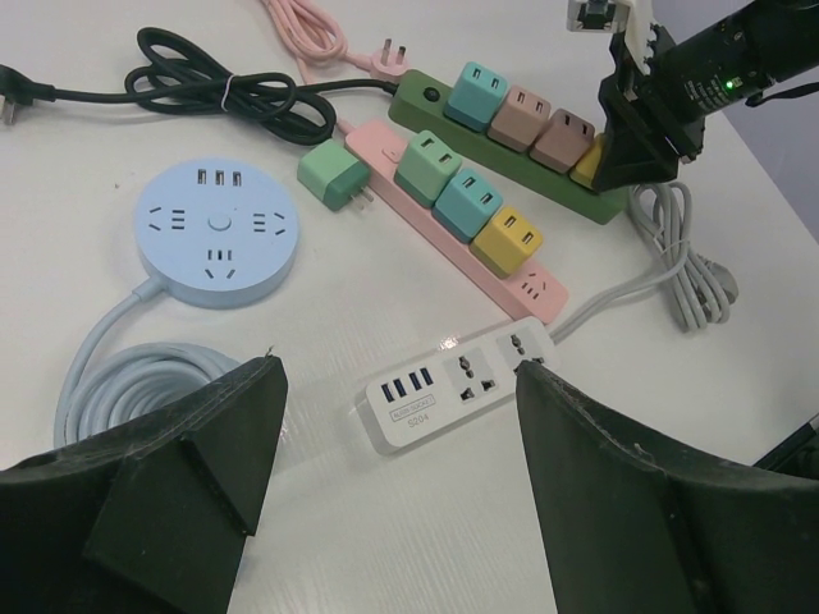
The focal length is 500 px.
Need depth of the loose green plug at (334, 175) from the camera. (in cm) 39.4 cm
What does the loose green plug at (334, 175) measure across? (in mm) 49 mm
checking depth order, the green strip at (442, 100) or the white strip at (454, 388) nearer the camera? the white strip
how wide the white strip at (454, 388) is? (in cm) 4.8 cm
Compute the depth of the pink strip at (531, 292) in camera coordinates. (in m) 0.412 m
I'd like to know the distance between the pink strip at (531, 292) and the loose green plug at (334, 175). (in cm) 18.4 cm
